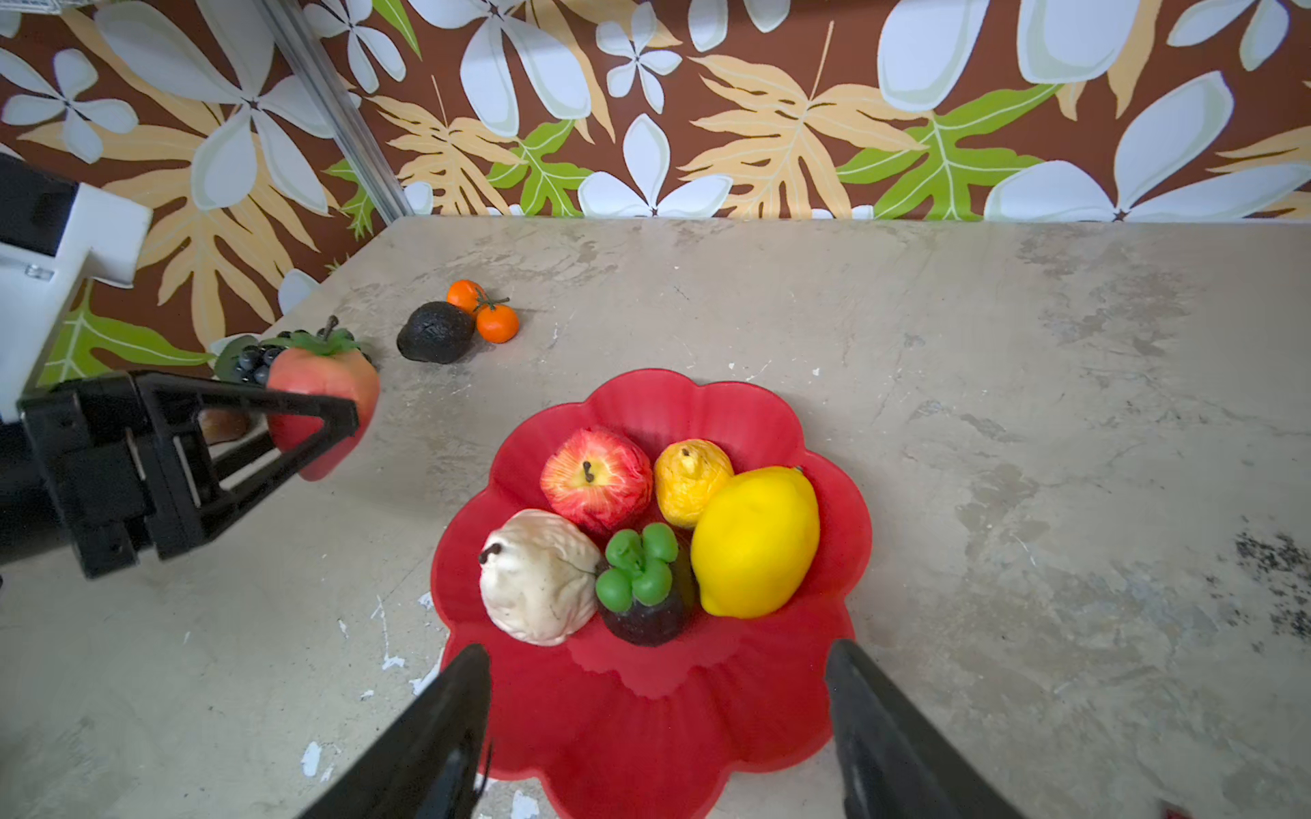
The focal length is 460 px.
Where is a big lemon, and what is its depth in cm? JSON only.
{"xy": [758, 527], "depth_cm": 24.4}
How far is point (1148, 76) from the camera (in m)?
0.384
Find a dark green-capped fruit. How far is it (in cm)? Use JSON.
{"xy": [644, 587], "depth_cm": 24.0}
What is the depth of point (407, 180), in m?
0.764
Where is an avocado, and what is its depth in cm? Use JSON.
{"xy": [434, 336], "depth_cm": 45.4}
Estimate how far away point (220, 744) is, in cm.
29.1
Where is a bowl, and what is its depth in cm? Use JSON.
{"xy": [635, 726], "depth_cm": 24.5}
